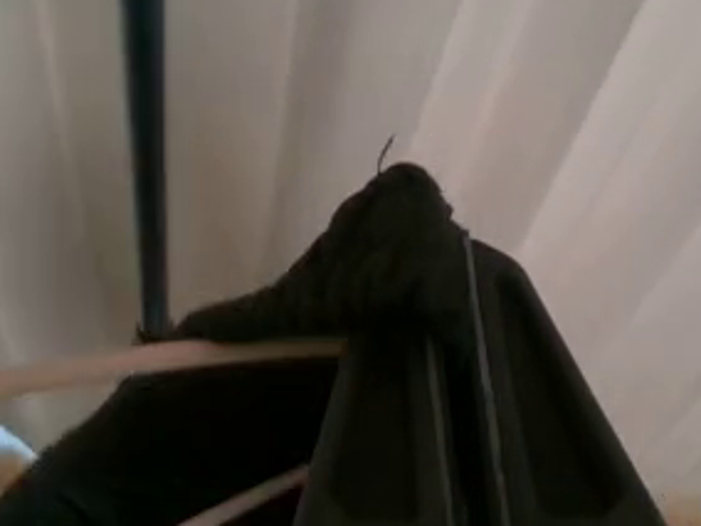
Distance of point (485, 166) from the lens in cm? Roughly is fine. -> 78 cm.
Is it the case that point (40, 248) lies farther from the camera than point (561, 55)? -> Yes.
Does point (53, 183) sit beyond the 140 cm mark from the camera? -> No.
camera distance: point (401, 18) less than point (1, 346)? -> Yes.
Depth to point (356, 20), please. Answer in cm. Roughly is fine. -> 66 cm.
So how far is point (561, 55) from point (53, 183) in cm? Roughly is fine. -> 55 cm.
